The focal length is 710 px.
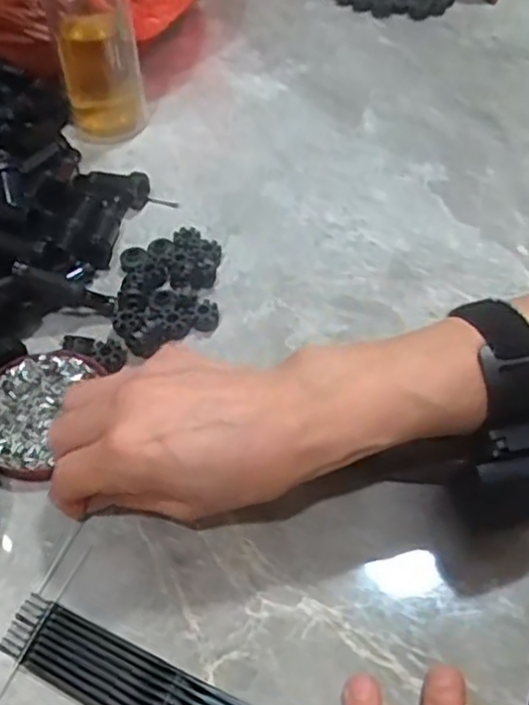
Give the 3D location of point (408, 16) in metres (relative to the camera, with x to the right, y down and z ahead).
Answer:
(0.133, -0.313, 0.689)

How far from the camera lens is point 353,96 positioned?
59.2cm

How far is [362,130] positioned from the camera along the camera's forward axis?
1.872 ft

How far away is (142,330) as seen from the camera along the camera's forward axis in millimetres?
422

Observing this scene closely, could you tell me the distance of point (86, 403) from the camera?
33.0 centimetres

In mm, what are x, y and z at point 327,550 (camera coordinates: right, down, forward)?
(30, 98, 351)

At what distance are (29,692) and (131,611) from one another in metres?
0.057

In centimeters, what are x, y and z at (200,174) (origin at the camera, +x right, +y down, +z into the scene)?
(-5.0, -13.7, 55.2)

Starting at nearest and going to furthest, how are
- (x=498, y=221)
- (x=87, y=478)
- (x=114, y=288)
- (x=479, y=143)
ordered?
1. (x=87, y=478)
2. (x=114, y=288)
3. (x=498, y=221)
4. (x=479, y=143)

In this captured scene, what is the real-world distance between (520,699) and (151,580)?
17.1 centimetres

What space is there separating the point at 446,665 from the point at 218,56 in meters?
0.544

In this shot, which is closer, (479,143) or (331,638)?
(331,638)

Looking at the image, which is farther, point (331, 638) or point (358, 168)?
point (358, 168)

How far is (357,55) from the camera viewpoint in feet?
2.090

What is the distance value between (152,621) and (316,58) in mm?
503

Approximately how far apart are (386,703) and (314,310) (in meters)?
0.231

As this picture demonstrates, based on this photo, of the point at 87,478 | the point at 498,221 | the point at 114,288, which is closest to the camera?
the point at 87,478

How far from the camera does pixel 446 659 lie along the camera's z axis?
1.043 ft

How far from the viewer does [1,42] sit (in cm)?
59.9

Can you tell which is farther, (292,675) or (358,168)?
(358,168)

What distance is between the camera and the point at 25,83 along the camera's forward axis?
1.994 feet

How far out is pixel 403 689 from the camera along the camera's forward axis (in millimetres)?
310

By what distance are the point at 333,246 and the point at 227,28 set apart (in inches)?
12.34
